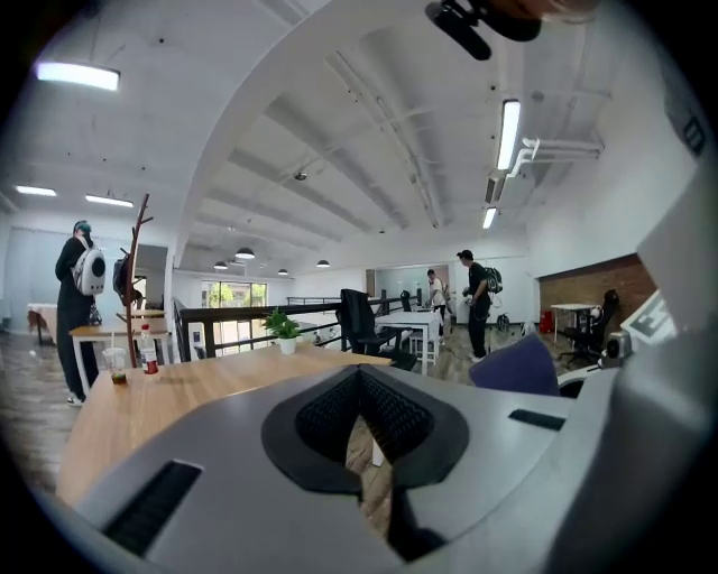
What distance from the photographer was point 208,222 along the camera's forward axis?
368.9cm

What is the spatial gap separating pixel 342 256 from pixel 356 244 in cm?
68.3

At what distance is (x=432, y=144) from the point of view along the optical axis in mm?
2152

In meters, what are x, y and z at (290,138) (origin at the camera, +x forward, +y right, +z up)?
(2.197, -1.125, 2.430)

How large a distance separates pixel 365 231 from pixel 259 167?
405.6 cm

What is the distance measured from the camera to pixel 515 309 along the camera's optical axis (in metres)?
3.837

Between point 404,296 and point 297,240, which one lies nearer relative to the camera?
point 404,296

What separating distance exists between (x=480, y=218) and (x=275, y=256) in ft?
24.480

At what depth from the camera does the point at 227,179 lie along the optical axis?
110.22 inches

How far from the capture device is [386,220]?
17.965 feet

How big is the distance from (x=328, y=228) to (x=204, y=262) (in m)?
4.648

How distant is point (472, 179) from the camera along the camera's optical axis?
2851 mm

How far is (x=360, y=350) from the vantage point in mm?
1584

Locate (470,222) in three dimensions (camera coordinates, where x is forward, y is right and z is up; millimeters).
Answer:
(4806, 3718, 2027)

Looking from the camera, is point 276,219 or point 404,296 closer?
point 404,296

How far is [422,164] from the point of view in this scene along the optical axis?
2.561 m

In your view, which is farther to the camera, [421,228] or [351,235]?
[351,235]
